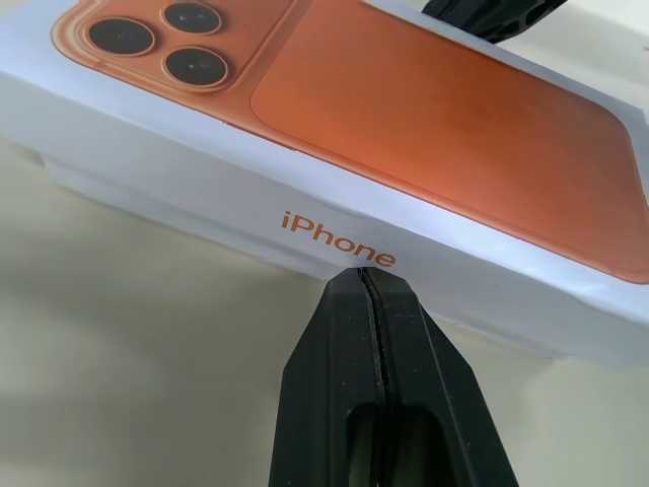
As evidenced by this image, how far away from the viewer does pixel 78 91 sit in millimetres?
79

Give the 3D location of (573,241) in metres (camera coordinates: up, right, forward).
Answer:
(0.001, 0.057, 0.091)

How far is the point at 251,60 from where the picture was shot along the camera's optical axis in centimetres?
9.5

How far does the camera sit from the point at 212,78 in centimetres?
8.9

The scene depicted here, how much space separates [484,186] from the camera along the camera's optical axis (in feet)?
0.302

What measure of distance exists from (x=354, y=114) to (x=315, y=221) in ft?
0.091

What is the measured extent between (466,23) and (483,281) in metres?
0.108

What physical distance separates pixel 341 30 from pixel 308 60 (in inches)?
0.81

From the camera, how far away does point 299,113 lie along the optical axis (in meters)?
0.089

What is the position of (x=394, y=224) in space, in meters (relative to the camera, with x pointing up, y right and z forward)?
(0.004, 0.014, 0.081)

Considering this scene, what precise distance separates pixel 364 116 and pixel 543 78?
0.076 metres

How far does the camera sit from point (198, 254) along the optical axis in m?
0.114

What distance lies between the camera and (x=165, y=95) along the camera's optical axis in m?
0.084

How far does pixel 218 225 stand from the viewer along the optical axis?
105mm
